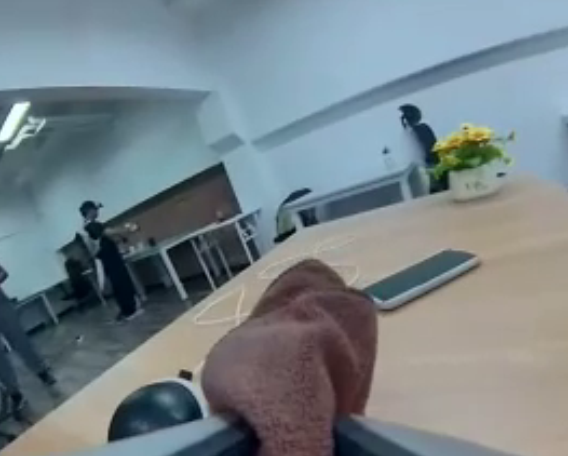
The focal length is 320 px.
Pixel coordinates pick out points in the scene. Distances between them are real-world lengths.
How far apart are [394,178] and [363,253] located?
1.683 metres

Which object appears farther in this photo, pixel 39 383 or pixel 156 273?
pixel 156 273

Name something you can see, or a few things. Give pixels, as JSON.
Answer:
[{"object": "cloth", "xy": [299, 366]}]

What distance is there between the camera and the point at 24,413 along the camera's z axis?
2.083 meters

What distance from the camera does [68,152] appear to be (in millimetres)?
4988

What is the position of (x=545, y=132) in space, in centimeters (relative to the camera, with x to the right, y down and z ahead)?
(220.9, -84.8, 227.6)

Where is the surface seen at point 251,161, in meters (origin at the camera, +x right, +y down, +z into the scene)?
(-0.358, -0.740, 3.567)

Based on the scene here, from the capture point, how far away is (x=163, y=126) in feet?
13.335

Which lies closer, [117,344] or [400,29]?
[400,29]

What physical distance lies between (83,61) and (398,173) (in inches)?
95.94

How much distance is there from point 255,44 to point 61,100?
1937 millimetres

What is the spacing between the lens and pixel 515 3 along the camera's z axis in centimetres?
204.8

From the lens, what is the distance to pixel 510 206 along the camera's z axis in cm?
56.0

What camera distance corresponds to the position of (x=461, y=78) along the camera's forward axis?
8.188 feet

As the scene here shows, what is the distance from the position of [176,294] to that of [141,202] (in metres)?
1.462

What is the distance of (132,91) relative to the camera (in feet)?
8.484

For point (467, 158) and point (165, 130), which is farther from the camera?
point (165, 130)

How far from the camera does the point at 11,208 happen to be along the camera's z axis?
4.937 m
